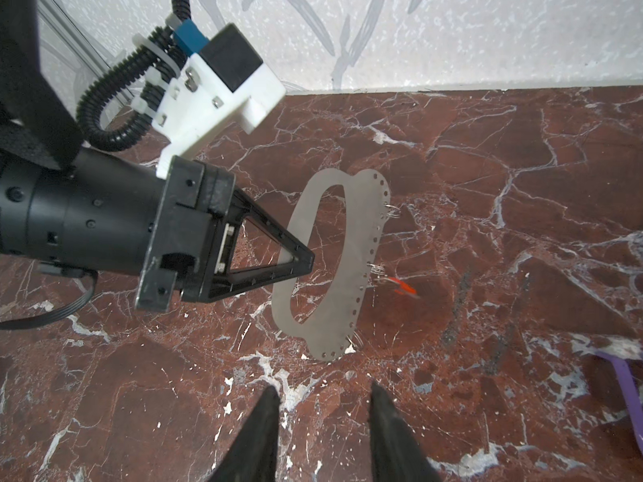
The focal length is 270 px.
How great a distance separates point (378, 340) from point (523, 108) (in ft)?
1.185

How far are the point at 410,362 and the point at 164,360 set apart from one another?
291mm

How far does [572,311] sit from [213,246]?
31.9 centimetres

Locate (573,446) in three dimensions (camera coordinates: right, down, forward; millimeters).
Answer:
(199, 151, 214)

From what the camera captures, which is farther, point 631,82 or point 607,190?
point 631,82

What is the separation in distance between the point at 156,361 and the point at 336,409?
231mm

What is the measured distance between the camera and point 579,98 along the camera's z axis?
36.6 centimetres

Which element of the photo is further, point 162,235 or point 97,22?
point 97,22

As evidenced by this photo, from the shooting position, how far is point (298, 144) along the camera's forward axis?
0.458m

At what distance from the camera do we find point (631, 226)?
0.277 metres

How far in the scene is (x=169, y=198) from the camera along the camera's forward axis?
0.118 m

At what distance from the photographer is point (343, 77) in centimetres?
51.1

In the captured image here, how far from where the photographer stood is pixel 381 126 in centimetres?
43.0

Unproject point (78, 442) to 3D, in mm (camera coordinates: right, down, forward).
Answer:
(-281, 219, 311)

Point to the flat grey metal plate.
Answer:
[361,233]

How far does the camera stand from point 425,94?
43.9cm

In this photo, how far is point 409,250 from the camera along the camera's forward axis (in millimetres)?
323

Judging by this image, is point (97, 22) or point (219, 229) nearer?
point (219, 229)
